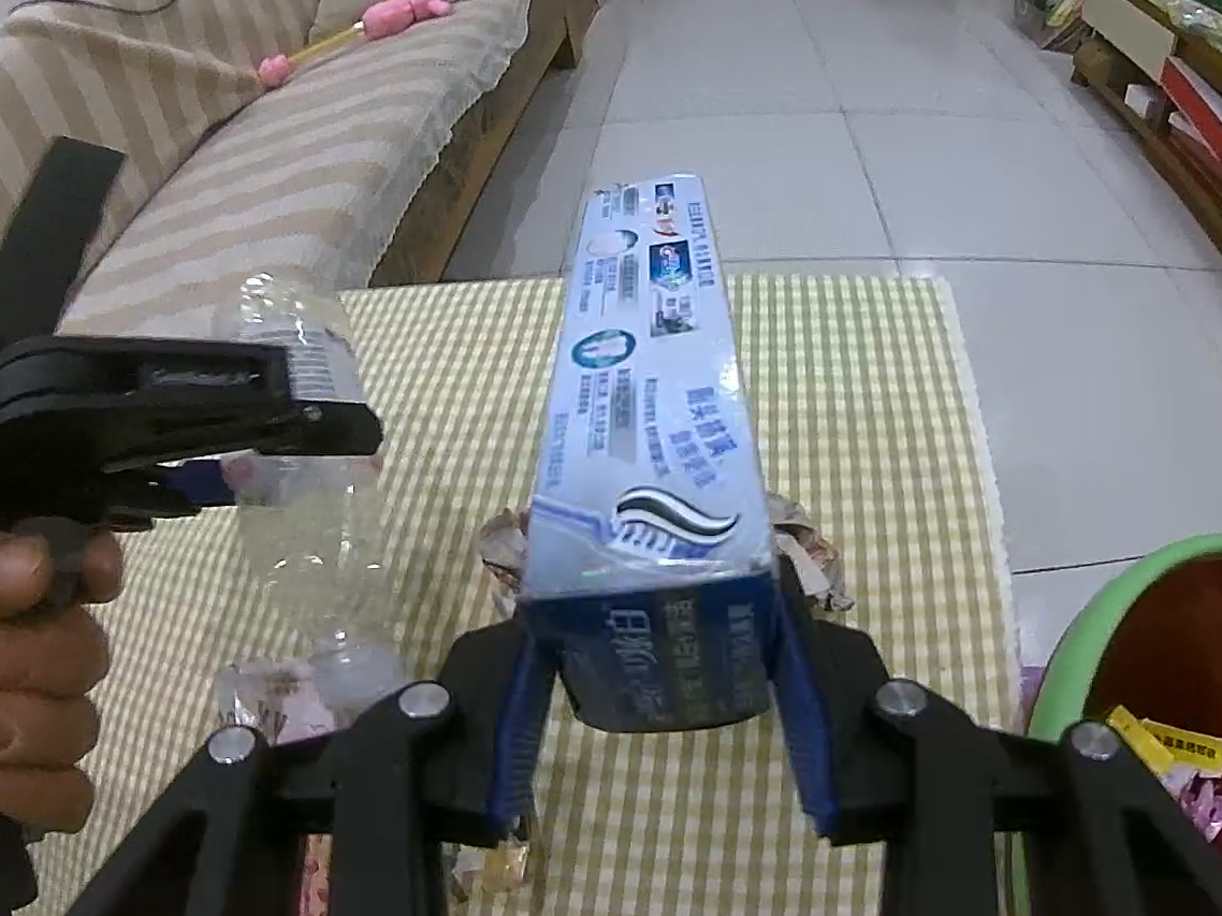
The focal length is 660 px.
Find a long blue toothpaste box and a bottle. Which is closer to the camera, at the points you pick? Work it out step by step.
Long blue toothpaste box: at (653, 547), depth ≈ 9.1 cm
Bottle: at (306, 512), depth ≈ 18.5 cm
Depths: 9.1 < 18.5
Closer: long blue toothpaste box
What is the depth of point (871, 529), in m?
0.282
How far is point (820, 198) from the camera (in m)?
1.199
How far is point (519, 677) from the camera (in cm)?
8.4
